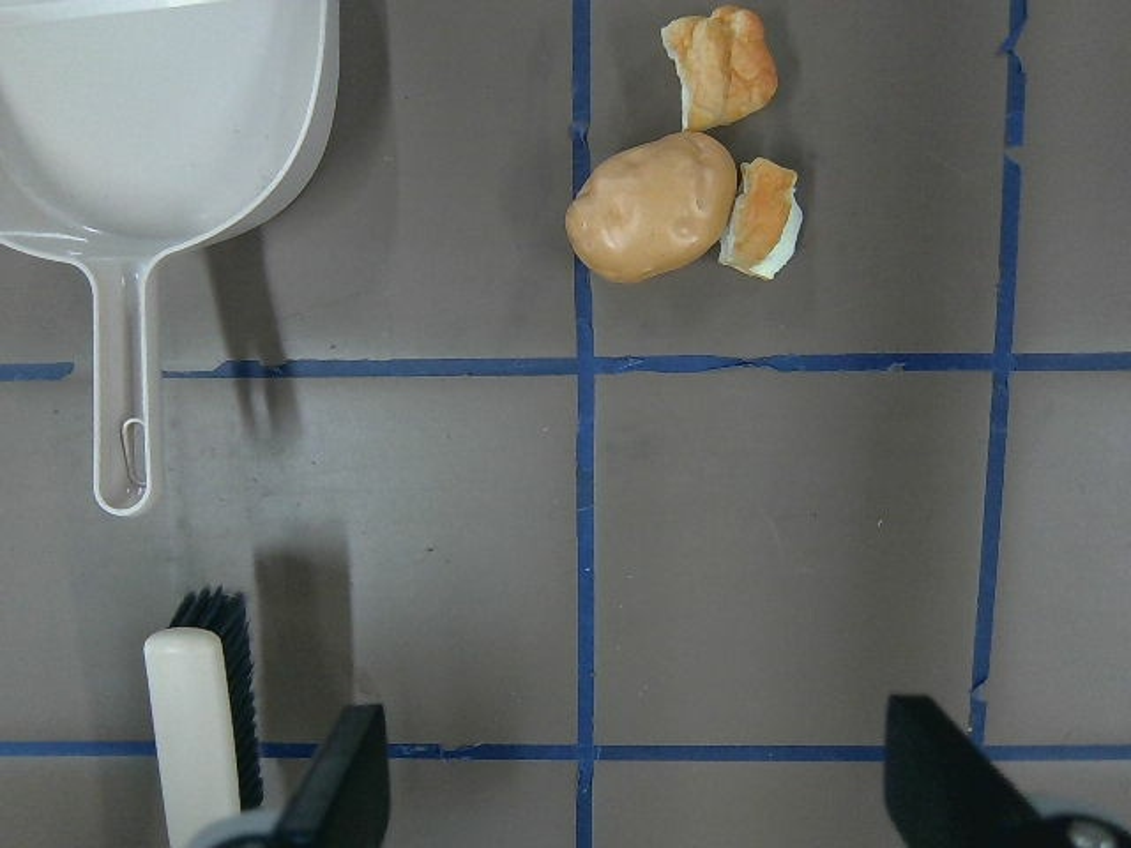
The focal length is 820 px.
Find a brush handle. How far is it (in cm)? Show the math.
Location: (186, 675)
Endpoints: (156, 740), (232, 730)
Size in the image = sqrt((232 - 156)^2 + (740 - 730)^2) = 77 px
True size ≈ 4.3 cm
Depth = focal length * true size / size in the image = 820 * 4.3 / 77 = 45.8 cm
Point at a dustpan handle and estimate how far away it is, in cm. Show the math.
Location: (128, 370)
Endpoints: (120, 261), (130, 515)
Size in the image = sqrt((130 - 120)^2 + (515 - 261)^2) = 254 px
True size ≈ 12.8 cm
Depth = focal length * true size / size in the image = 820 * 12.8 / 254 = 41.3 cm
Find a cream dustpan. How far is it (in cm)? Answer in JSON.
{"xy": [166, 122], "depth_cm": 46.3}
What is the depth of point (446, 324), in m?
0.475
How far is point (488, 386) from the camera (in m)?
0.479
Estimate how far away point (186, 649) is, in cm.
44.6
